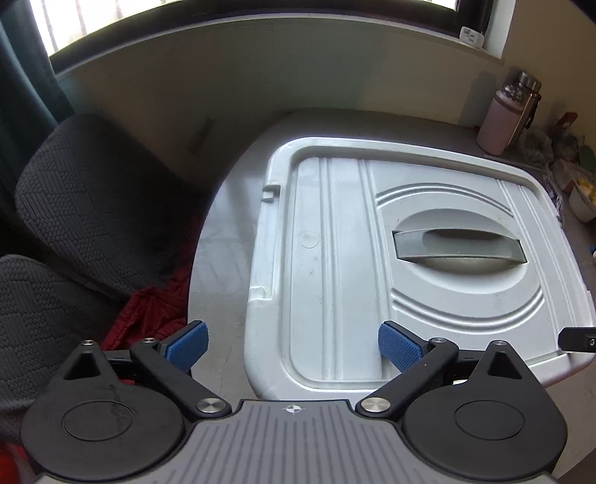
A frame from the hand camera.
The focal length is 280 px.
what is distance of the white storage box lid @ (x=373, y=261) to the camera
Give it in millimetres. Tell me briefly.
Estimated at 169 millimeters.

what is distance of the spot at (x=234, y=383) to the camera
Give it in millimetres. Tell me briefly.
Estimated at 298 millimeters.

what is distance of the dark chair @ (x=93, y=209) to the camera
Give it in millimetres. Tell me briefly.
Estimated at 519 millimeters.

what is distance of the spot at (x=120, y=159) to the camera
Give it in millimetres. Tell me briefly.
Estimated at 608 millimeters.

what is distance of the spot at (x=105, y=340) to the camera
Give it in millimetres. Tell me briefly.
Estimated at 483 millimeters.

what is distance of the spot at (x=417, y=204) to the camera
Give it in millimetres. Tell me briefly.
Estimated at 193 millimeters.

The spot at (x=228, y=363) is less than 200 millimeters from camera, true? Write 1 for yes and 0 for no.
0

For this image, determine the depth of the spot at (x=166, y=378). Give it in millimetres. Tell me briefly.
Around 71 millimeters.

